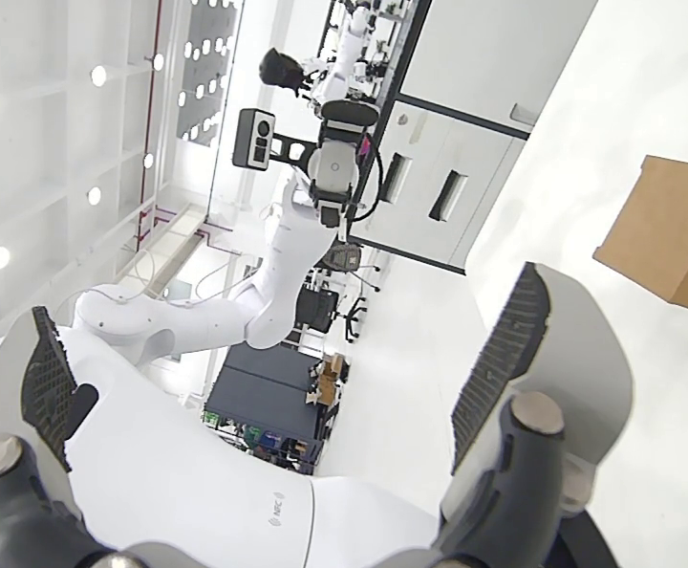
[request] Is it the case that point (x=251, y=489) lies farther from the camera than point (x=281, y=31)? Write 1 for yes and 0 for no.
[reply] 0
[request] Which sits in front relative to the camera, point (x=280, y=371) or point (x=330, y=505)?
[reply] point (x=330, y=505)
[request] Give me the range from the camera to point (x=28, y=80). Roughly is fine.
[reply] 4.0 meters
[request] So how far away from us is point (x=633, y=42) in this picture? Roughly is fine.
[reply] 0.6 meters
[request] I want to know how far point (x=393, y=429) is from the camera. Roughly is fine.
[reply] 3.3 meters
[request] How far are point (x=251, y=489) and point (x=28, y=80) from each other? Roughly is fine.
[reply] 5.1 meters
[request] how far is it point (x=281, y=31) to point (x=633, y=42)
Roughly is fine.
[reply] 6.5 meters
